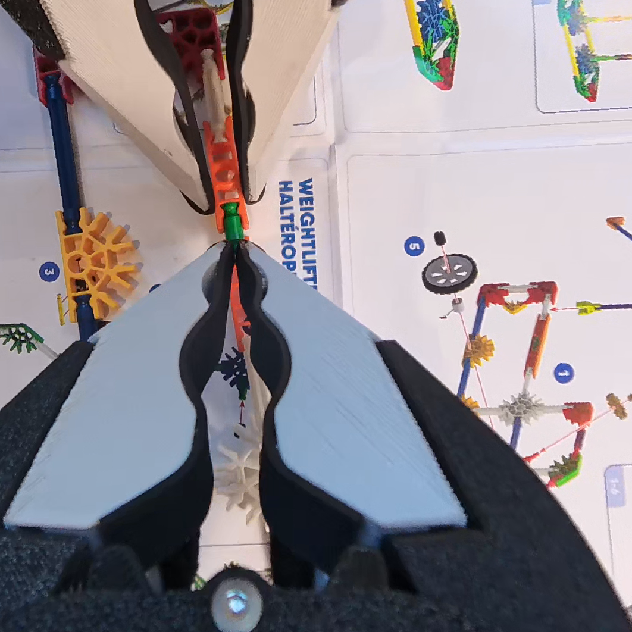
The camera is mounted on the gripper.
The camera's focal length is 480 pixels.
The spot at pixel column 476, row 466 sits 7.7cm from the camera.
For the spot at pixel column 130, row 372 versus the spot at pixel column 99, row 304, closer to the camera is the spot at pixel column 130, row 372.
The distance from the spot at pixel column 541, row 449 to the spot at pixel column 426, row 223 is 8.5cm.
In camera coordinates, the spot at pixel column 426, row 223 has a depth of 17.1cm.
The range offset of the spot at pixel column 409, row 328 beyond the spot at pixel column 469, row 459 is 9.2cm.
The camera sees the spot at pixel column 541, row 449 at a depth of 17.6cm.
